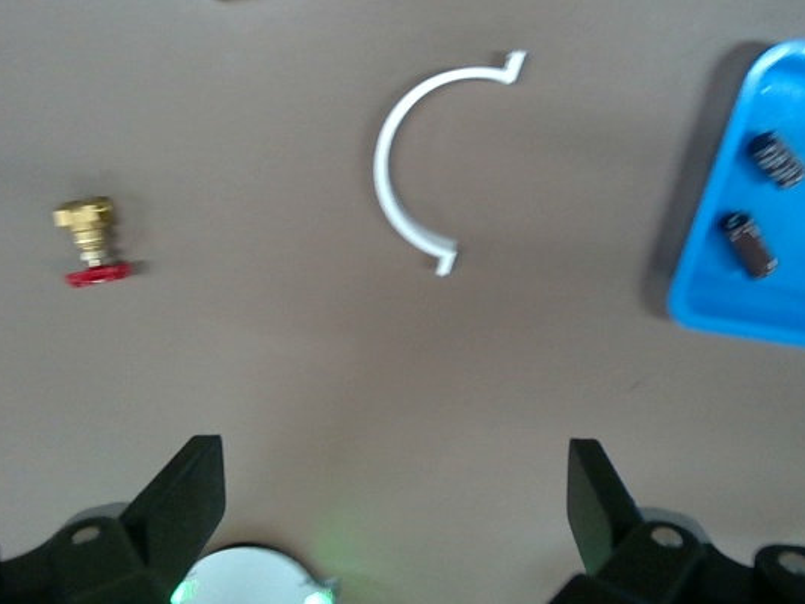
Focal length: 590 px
Measured against the claw, the white curved bracket @ <432, 242> lies right.
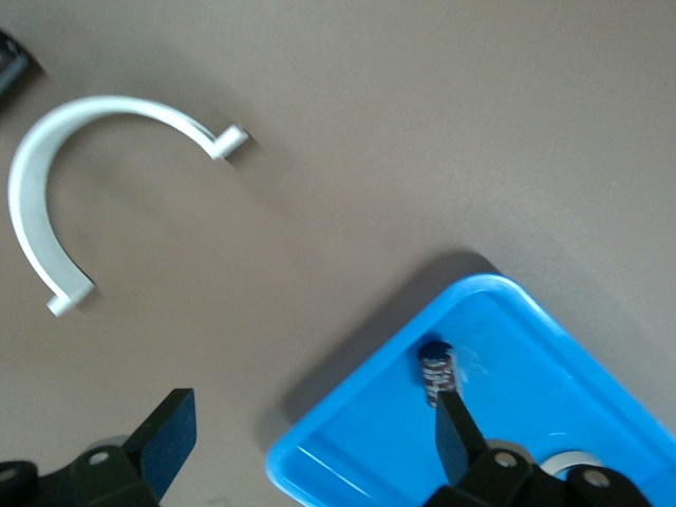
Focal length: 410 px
Measured against the claw, the white curved bracket @ <69, 284> lies left.
